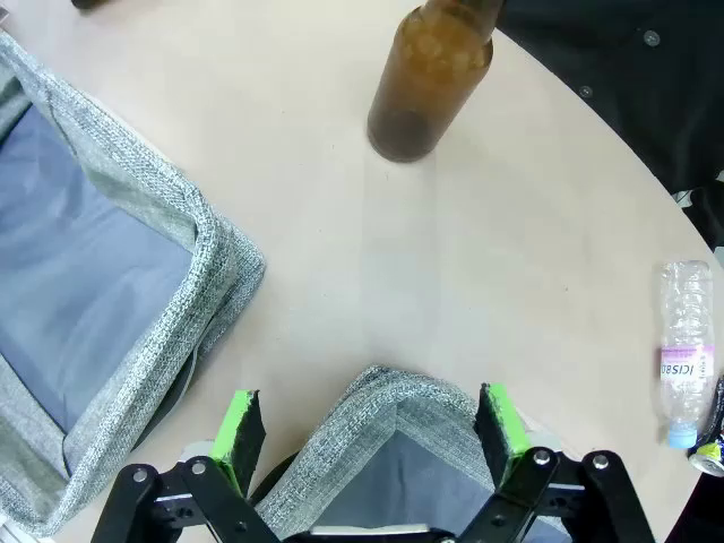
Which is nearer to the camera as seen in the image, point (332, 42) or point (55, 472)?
point (55, 472)

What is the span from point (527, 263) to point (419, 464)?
169 millimetres

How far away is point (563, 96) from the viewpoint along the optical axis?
1.084 feet

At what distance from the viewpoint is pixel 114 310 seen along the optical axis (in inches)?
9.32

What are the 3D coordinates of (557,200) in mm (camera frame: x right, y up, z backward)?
(163, 66, -309)

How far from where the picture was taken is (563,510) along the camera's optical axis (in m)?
0.087

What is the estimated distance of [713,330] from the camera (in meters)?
0.327

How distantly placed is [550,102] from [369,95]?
0.568 feet

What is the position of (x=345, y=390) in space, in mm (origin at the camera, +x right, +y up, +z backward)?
(-11, -73, -261)

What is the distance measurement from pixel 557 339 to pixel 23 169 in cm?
44.9

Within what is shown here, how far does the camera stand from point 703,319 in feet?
1.066

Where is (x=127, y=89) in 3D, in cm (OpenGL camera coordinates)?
(-19.0, 15.4, -26.7)

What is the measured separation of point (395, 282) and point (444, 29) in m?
0.164

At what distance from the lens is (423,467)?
253 millimetres

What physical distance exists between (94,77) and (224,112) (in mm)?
134

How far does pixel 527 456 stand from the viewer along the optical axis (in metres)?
0.095

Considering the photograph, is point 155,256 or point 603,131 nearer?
point 155,256

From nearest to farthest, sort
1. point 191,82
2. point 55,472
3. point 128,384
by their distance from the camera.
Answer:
1. point 128,384
2. point 55,472
3. point 191,82

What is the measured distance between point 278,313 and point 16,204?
235mm

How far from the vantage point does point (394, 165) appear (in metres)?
0.290

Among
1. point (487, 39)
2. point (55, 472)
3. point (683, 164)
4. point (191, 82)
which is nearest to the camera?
point (487, 39)

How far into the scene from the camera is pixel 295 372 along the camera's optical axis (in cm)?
25.7

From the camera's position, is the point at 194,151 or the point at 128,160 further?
the point at 194,151
